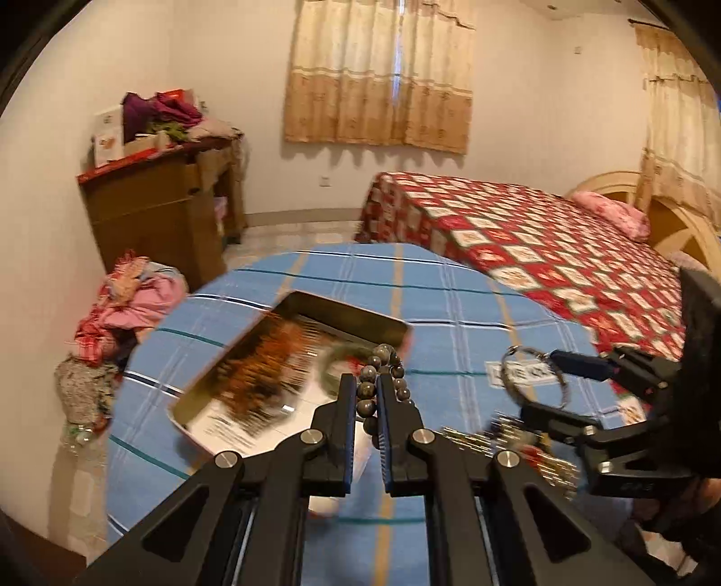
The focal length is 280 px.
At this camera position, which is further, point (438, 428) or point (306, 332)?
point (306, 332)

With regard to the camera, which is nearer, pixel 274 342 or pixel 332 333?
pixel 274 342

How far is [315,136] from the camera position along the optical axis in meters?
1.739

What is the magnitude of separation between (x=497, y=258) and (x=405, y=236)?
48.7cm

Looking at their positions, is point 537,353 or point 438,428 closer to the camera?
point 438,428

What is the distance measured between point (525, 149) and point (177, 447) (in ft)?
9.872

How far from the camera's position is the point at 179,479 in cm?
15.6

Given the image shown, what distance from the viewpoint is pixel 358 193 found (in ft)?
7.115

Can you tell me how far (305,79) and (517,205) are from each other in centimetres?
165.6

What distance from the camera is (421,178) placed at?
3.896 ft

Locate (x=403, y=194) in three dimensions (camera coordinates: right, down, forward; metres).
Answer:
(0.148, -0.429, 0.959)

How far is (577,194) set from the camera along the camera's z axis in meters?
1.430

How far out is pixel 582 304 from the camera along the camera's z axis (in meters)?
0.402

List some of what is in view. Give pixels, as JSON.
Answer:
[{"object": "grey-brown bead bracelet", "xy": [382, 361]}, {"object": "open pink tin", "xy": [288, 374]}]

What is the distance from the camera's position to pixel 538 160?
2071 mm

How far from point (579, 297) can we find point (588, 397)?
0.887 ft

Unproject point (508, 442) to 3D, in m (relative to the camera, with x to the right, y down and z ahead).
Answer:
(0.129, 0.117, 0.202)

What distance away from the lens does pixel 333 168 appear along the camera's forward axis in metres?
1.989
